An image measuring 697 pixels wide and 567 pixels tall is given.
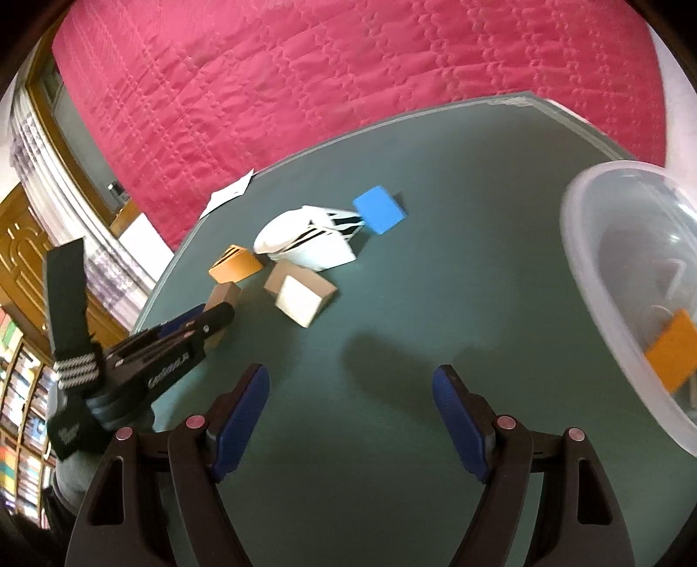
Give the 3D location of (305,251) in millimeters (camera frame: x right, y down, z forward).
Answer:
(-35, -35, 209)

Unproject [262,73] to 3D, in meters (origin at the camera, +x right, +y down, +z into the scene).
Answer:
(-0.183, -0.471, 0.400)

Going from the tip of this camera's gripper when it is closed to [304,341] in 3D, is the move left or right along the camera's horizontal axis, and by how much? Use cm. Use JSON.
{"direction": "left", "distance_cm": 3.3}

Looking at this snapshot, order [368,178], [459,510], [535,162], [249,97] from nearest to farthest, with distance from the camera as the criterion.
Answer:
[459,510], [535,162], [368,178], [249,97]

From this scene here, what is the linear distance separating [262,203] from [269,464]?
38.3 centimetres

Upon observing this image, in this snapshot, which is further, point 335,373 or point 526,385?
point 335,373

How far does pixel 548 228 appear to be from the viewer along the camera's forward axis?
153 mm

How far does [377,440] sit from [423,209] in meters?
0.19

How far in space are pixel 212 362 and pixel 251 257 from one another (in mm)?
110

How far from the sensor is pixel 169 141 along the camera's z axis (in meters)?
0.53

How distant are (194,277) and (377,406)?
1.086ft

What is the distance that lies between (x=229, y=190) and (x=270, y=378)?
0.54 m

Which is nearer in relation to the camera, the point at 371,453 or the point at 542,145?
the point at 371,453

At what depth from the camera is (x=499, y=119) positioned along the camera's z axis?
285 mm

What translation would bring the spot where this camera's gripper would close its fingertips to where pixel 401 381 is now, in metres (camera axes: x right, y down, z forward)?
(0.027, 0.010, 0.008)

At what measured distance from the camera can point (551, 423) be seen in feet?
0.29

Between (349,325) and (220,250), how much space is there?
0.913 ft

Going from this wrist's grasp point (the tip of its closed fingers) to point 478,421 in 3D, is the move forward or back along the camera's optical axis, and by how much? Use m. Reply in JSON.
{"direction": "back", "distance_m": 0.060}

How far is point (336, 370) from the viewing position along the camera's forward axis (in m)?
0.16

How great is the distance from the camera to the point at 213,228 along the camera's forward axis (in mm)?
445

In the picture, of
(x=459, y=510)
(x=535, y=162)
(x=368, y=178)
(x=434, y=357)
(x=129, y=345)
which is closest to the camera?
(x=459, y=510)

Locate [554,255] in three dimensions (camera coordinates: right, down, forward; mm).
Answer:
(136, -27, 139)

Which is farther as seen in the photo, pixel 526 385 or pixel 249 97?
pixel 249 97

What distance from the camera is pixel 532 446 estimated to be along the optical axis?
0.05 metres

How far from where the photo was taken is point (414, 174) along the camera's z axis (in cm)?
26.7

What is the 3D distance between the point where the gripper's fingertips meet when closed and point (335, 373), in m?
0.03

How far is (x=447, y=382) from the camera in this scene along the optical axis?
93 mm
